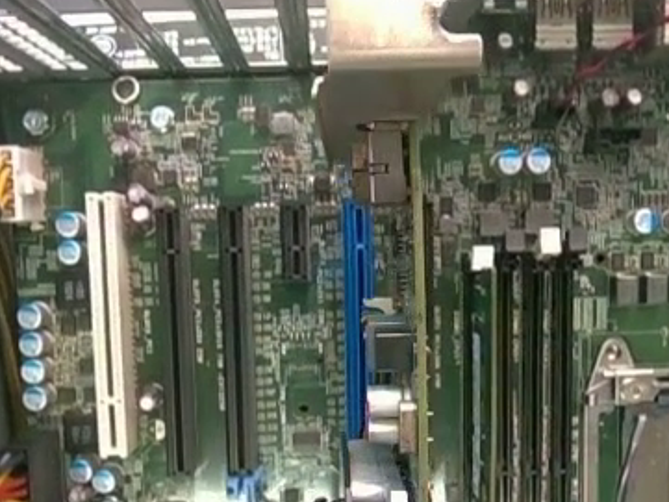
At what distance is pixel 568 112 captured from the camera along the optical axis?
23.9cm

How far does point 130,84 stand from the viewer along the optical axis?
246mm

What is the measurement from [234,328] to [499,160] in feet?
0.340

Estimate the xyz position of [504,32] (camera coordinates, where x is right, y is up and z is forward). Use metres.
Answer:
(0.055, 0.070, 0.239)

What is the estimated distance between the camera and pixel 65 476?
0.242 metres

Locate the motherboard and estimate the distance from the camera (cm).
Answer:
(252, 410), 24.5 cm

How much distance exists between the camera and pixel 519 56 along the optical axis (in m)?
0.243

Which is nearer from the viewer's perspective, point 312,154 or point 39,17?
point 39,17

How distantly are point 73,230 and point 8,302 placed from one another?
0.033 metres

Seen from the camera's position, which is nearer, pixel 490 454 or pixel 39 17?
pixel 39 17

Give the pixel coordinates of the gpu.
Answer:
[386, 352]

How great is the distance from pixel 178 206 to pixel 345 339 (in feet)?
0.232

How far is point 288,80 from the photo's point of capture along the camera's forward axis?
0.810 ft

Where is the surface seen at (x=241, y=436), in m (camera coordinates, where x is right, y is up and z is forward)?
(-0.031, -0.063, 0.245)

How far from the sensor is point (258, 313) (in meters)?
0.247

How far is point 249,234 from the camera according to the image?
24.3 centimetres

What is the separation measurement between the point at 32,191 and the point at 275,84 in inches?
3.32

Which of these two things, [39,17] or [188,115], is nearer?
[39,17]

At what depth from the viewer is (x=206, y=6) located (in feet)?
0.586
